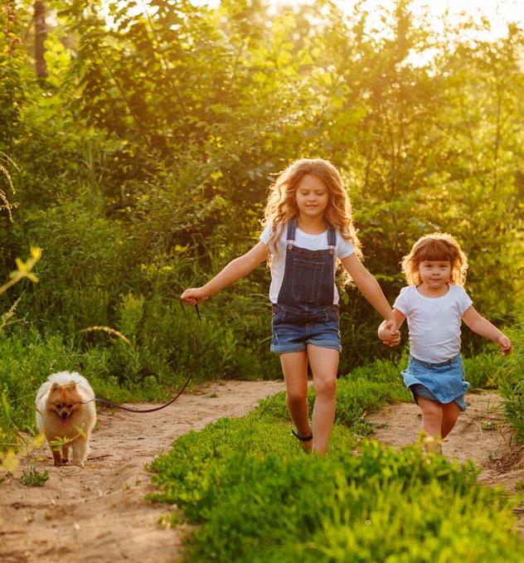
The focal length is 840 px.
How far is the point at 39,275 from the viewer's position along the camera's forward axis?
9664 millimetres

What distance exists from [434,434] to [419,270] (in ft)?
3.67

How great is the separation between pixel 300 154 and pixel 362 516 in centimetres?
941

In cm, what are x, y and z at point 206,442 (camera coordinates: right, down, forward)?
(-37, 106, 549)

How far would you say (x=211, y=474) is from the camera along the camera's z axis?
14.1ft

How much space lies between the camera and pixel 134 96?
1215cm

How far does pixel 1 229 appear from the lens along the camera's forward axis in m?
9.98

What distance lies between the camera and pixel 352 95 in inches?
523

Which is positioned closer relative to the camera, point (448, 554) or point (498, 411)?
point (448, 554)

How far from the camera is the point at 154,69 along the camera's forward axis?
12156 millimetres

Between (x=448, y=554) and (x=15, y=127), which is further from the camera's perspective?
(x=15, y=127)

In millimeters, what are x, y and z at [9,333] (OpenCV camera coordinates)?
(-2812, 582, 9312)

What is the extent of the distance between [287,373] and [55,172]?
21.2ft

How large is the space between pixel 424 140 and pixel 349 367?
424 cm

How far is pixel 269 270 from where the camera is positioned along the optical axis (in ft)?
37.1

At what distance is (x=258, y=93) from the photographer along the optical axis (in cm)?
1251

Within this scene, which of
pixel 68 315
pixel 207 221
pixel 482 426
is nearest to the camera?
pixel 482 426

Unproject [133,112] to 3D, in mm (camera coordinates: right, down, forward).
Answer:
(-1871, -2471, 12211)

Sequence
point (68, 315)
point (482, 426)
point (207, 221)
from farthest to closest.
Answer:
point (207, 221), point (68, 315), point (482, 426)

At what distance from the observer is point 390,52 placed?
13117 millimetres

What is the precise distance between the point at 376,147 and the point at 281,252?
801 cm

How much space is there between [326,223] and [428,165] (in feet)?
24.9
